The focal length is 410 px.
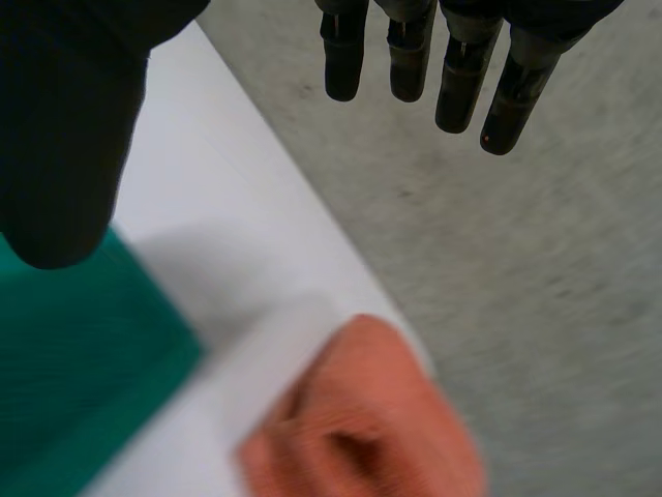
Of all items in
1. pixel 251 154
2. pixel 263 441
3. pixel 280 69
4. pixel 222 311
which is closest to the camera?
pixel 263 441

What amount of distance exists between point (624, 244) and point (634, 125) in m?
0.146

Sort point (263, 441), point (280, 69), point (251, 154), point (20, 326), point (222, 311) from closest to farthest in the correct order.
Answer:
point (20, 326), point (263, 441), point (222, 311), point (251, 154), point (280, 69)

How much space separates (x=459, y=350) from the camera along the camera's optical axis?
60.6 centimetres

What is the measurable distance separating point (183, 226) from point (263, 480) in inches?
6.94

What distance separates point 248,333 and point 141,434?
0.110 metres

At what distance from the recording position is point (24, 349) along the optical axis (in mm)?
167

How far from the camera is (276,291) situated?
0.354 meters

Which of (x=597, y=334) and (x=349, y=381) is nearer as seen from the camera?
(x=349, y=381)

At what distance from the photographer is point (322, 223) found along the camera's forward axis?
21.78 inches

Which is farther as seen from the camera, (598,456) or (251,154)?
(598,456)

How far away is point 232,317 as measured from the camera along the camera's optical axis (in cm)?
28.7

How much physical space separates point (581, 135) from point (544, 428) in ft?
1.380

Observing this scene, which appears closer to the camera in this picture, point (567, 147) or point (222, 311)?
point (222, 311)

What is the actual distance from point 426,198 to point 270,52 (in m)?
0.300

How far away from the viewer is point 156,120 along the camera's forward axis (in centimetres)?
34.4

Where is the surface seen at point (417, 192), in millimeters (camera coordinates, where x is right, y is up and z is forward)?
(125, 74, 566)

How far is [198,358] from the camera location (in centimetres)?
24.0

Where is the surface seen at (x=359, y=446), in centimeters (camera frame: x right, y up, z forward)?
(1.7, -10.5, 21.1)

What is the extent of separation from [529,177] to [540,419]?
359mm

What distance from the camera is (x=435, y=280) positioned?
0.589 meters

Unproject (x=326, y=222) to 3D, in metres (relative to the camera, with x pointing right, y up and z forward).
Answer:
(-0.001, 0.032, 0.574)

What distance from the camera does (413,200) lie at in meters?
0.569
